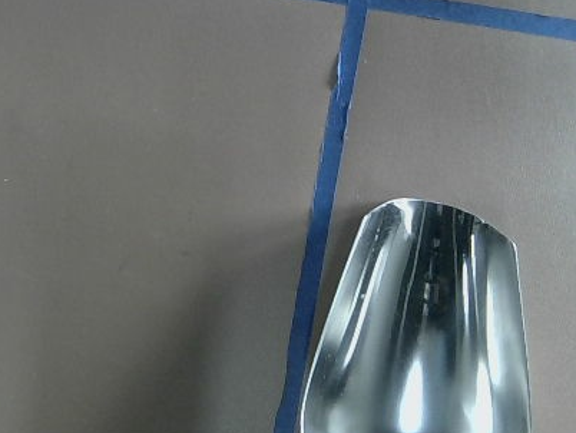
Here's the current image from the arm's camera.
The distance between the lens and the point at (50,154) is 32.4 centimeters.
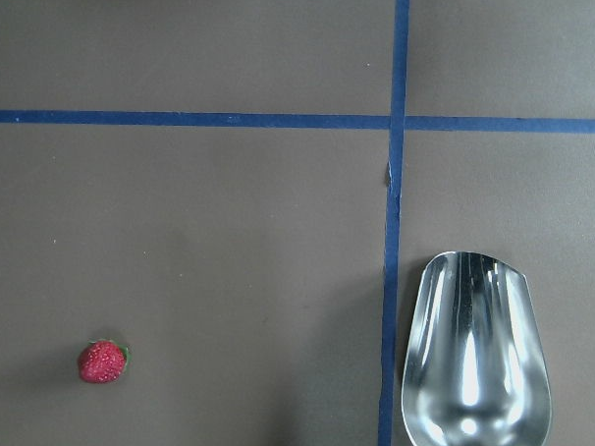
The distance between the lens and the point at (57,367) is 35.1 centimeters.
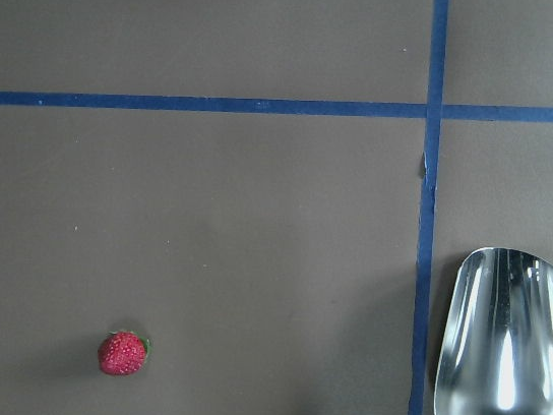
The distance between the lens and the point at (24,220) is 36.2 centimeters.
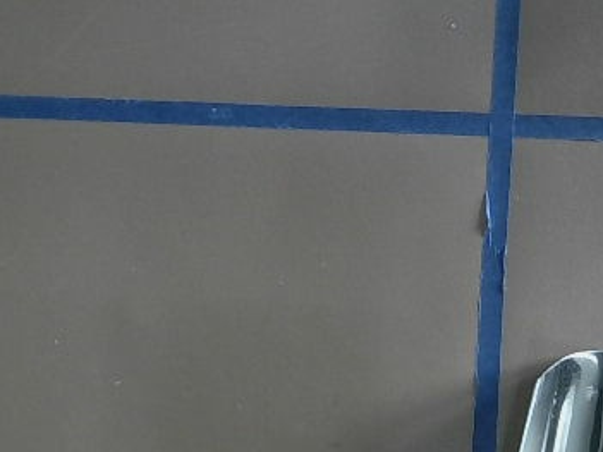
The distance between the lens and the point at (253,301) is 34.3 centimeters.
